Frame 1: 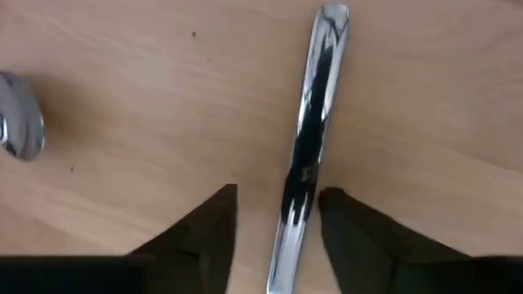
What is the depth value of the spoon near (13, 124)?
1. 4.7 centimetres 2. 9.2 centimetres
2. 9.2 centimetres
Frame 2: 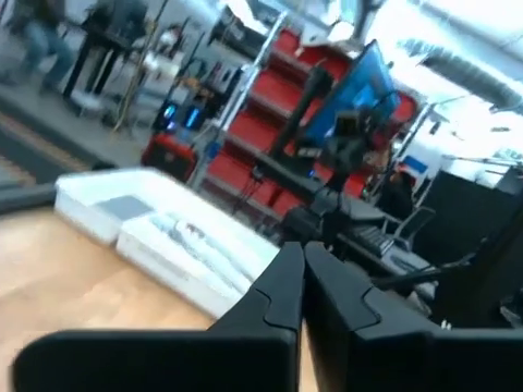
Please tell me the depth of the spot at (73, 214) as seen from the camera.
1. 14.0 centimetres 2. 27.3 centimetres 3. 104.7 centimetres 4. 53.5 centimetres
4. 53.5 centimetres
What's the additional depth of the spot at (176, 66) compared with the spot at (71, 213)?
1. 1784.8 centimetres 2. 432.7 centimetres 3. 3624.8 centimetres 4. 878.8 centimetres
2. 432.7 centimetres
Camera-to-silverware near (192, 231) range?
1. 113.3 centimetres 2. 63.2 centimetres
2. 63.2 centimetres
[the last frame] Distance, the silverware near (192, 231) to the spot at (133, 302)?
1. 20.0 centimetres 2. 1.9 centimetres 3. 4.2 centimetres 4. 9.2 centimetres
1. 20.0 centimetres
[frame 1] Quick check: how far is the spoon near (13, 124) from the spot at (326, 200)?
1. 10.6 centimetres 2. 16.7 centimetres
1. 10.6 centimetres
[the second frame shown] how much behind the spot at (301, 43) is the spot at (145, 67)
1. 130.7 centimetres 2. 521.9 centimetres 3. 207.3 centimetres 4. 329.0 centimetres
3. 207.3 centimetres
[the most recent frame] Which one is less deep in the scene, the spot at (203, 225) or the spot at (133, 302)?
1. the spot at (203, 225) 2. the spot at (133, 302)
2. the spot at (133, 302)
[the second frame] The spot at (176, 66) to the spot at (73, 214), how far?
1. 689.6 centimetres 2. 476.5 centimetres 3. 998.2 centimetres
2. 476.5 centimetres
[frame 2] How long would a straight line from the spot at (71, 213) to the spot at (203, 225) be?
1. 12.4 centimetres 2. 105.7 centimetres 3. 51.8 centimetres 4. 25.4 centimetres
4. 25.4 centimetres
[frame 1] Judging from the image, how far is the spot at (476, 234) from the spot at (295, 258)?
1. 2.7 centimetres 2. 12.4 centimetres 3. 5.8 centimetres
3. 5.8 centimetres
